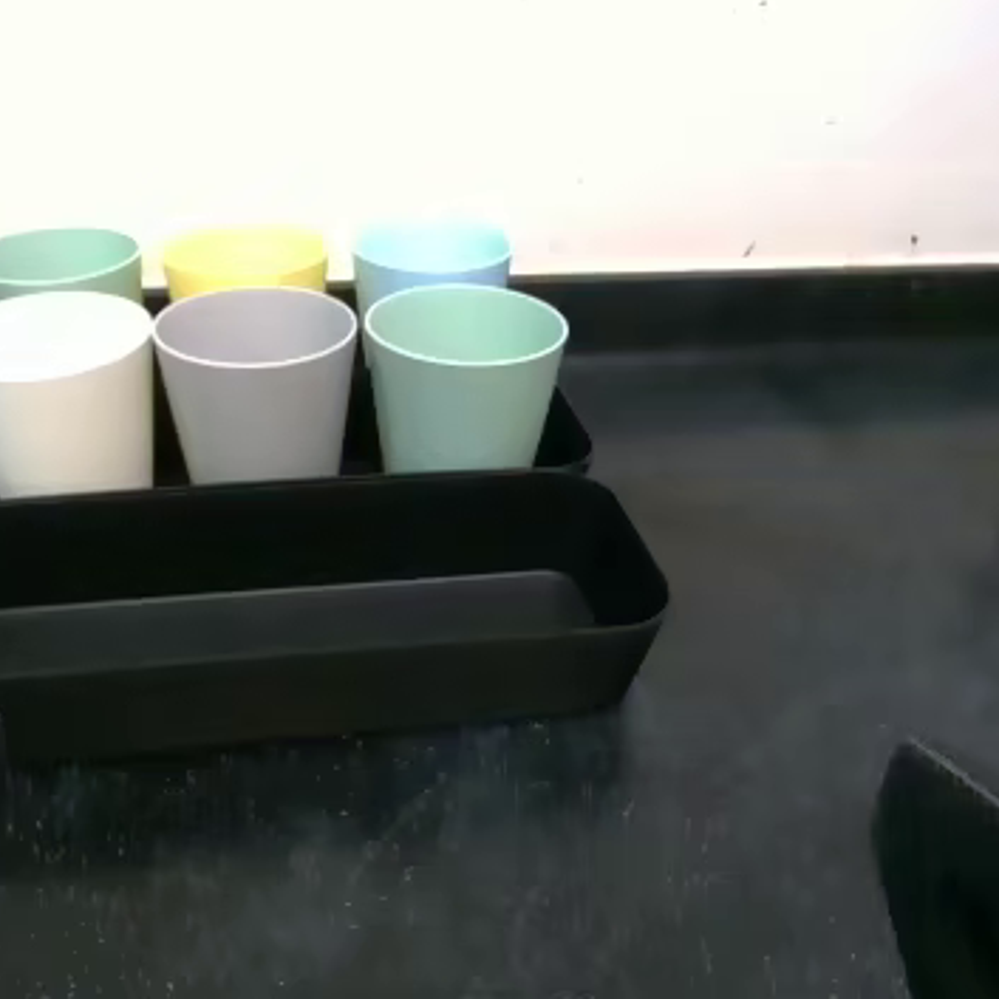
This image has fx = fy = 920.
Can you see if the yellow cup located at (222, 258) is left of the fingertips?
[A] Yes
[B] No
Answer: [A] Yes
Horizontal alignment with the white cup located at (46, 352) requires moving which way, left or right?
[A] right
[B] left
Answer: [B] left
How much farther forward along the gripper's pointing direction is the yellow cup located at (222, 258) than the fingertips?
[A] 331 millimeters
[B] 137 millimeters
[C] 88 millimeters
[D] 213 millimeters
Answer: [A] 331 millimeters
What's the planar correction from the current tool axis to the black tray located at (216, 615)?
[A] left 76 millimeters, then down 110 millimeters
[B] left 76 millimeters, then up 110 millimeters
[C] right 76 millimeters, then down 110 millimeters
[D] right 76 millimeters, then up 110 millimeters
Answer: [A] left 76 millimeters, then down 110 millimeters
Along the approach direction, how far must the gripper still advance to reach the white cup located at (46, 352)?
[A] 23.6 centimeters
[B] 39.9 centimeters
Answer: [A] 23.6 centimeters
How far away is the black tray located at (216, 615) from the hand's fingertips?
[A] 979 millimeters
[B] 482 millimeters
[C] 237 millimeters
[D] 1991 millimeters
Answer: [C] 237 millimeters
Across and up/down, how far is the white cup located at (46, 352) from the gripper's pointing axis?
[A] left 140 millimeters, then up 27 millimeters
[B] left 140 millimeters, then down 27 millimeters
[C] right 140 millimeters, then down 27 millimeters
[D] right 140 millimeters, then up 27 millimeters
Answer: [B] left 140 millimeters, then down 27 millimeters
